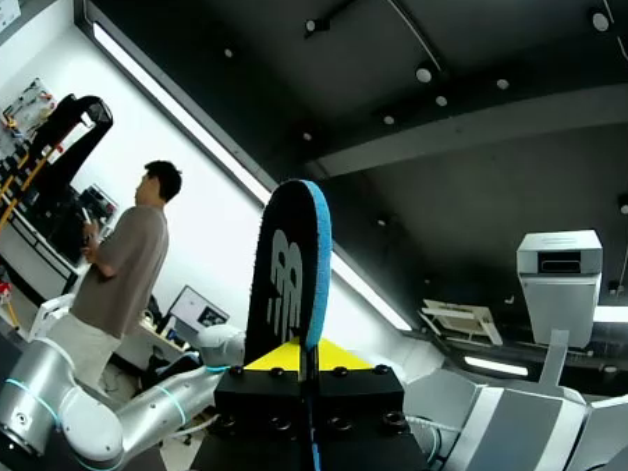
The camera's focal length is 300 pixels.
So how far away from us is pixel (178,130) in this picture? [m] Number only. 2.82
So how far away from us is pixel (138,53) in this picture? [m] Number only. 2.14
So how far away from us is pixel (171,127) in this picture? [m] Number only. 2.77
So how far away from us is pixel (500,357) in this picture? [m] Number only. 3.64
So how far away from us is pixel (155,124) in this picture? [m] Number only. 2.66
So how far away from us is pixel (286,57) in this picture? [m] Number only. 2.44
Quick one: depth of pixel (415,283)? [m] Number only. 4.37
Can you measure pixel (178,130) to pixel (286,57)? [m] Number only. 1.39
